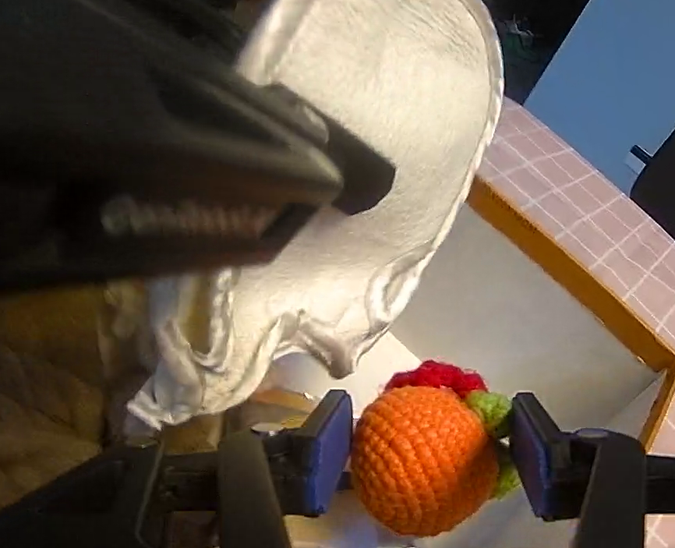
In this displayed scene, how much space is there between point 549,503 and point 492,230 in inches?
6.90

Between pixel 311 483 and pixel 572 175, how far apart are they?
0.52m

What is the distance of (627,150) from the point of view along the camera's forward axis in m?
1.73

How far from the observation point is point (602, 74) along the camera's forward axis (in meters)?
1.71

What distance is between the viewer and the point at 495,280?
26.4 cm

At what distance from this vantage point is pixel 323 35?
4.62 inches

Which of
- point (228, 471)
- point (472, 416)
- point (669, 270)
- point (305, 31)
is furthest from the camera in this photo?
point (669, 270)

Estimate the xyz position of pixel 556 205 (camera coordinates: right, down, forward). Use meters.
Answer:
(0.195, -0.062, 0.496)

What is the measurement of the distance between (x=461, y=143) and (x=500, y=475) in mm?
97

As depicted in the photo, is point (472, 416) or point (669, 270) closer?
point (472, 416)

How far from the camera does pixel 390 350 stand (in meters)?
0.32

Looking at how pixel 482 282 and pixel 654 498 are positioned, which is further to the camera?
pixel 482 282

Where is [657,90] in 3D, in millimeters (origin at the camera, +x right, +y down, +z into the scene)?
(990, -589, 1577)

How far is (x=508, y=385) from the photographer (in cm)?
28.0

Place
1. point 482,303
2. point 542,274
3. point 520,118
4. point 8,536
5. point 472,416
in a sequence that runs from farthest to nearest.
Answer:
point 520,118
point 482,303
point 542,274
point 472,416
point 8,536

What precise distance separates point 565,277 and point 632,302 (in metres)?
0.24

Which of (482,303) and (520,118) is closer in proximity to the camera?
(482,303)

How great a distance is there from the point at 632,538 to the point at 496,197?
0.695 ft

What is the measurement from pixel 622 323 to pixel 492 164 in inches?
11.98

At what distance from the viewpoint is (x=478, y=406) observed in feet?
0.45

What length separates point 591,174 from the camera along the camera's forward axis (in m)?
0.56

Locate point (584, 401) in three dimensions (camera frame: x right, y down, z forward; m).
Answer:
(0.114, 0.061, 0.252)

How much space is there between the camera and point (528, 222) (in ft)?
0.82
